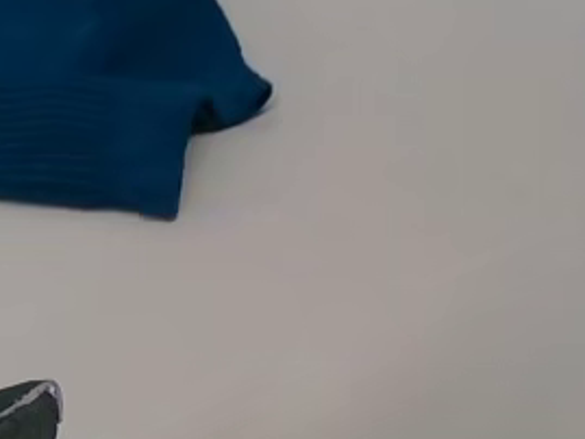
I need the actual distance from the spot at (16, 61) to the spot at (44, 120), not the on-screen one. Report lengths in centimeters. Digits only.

2.5

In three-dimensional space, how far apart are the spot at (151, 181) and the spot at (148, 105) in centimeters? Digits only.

2.4

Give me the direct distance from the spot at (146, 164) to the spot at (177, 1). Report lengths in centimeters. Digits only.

6.2

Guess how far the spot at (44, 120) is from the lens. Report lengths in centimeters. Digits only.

21.7

